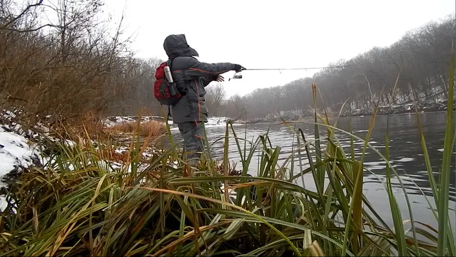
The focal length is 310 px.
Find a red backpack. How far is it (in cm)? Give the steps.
Pixel: (165, 88)
Endpoints: (158, 66), (171, 105)
Size in pixels = √((171 - 158)² + (105 - 66)²) = 41 px
Physical size ≈ 48.6 cm
Distance = focal length × physical size / size in pixels = 310 × 48.6 / 41 = 367.5 cm
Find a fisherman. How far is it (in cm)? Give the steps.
Pixel: (191, 91)
Endpoints: (184, 35), (194, 163)
Size in pixels = √((194 - 184)² + (163 - 35)²) = 128 px
Physical size ≈ 154.7 cm
Distance = focal length × physical size / size in pixels = 310 × 154.7 / 128 = 374.7 cm
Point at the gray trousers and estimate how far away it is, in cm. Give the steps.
Pixel: (192, 140)
Endpoints: (190, 122), (194, 163)
Size in pixels = √((194 - 190)² + (163 - 122)²) = 41 px
Physical size ≈ 50.8 cm
Distance = focal length × physical size / size in pixels = 310 × 50.8 / 41 = 384.1 cm
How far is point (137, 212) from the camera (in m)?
1.53
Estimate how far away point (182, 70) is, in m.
3.76
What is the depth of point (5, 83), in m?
4.41
